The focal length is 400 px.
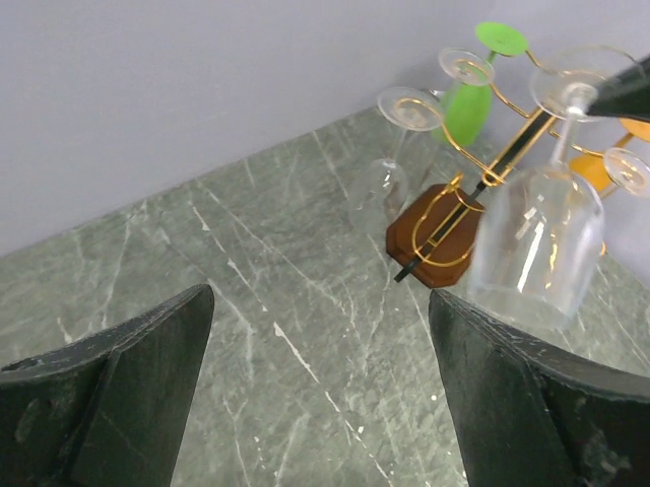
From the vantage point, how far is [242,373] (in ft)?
1.649

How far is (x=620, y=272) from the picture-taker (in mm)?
726

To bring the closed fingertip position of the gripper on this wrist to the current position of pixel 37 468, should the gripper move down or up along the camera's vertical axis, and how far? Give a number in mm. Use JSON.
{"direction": "down", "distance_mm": 17}

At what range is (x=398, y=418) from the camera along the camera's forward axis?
0.512 metres

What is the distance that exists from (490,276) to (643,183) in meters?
0.328

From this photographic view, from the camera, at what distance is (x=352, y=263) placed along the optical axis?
0.620 meters

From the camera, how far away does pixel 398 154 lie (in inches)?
18.14

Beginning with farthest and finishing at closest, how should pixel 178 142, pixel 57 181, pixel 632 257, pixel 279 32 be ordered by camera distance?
1. pixel 632 257
2. pixel 178 142
3. pixel 279 32
4. pixel 57 181

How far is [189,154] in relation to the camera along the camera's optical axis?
23.48 inches

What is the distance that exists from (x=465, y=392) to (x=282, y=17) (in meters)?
0.534

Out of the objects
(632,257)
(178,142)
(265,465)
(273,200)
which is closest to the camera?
(265,465)

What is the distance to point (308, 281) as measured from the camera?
588mm

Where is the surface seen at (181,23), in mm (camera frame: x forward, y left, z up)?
(434, 157, 245)

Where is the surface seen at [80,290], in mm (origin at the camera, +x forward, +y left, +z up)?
(514, 317, -58)

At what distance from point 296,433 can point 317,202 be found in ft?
1.166

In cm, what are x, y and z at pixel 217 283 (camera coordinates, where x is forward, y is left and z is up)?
(55.8, 14.9, -5.2)

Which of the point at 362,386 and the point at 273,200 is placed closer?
the point at 362,386

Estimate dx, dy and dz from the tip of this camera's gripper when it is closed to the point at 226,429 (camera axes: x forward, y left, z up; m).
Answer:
(0.317, 0.116, -0.198)

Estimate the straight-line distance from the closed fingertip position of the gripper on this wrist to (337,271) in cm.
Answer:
45.8

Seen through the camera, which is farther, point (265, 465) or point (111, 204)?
point (111, 204)

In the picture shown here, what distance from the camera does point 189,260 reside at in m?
0.568

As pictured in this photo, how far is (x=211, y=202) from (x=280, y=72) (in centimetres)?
22.3

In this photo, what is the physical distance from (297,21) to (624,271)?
2.350 ft

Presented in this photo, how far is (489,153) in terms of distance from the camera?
82.6 centimetres

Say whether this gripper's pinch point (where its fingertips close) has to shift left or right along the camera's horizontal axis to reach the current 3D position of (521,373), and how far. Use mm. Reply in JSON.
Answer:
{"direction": "right", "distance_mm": 38}

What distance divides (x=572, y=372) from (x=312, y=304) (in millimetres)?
504

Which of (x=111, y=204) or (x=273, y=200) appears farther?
(x=273, y=200)
